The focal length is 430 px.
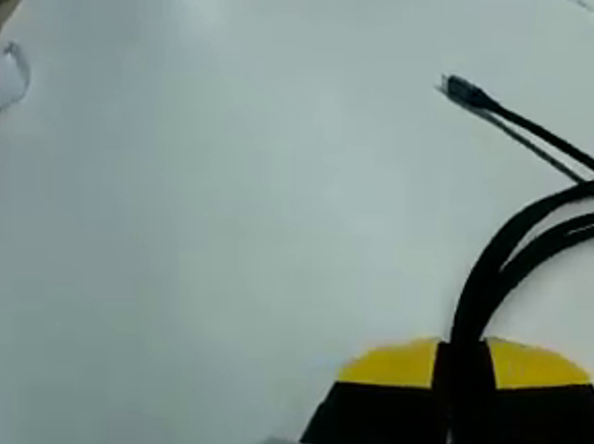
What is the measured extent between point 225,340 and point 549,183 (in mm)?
143

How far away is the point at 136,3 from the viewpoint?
382mm

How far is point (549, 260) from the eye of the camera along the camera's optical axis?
0.137 m

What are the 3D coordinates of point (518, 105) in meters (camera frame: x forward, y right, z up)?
(0.196, 0.112, 0.059)

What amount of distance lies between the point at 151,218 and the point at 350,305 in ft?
0.316

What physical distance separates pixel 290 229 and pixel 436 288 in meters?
0.060

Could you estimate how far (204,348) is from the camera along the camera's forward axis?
0.143 m

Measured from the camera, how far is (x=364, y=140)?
195 mm

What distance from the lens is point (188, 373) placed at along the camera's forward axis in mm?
138

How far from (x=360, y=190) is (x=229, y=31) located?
0.620ft

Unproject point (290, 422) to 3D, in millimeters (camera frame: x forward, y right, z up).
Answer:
(122, -6, -60)

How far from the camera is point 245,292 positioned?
15.5cm

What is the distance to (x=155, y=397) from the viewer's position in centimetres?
13.4

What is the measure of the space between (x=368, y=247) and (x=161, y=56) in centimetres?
21.8

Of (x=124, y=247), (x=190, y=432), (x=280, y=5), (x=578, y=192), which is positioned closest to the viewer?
(x=190, y=432)

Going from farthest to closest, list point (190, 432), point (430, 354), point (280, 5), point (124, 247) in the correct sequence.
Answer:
1. point (280, 5)
2. point (124, 247)
3. point (190, 432)
4. point (430, 354)

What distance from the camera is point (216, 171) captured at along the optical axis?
0.649ft

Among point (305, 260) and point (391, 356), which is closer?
point (391, 356)

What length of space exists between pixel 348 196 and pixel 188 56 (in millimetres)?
175

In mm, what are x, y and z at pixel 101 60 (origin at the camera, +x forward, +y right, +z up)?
(302, -163, 112)

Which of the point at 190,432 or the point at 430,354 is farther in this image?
the point at 190,432

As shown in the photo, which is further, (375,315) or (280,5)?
(280,5)

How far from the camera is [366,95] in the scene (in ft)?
0.717
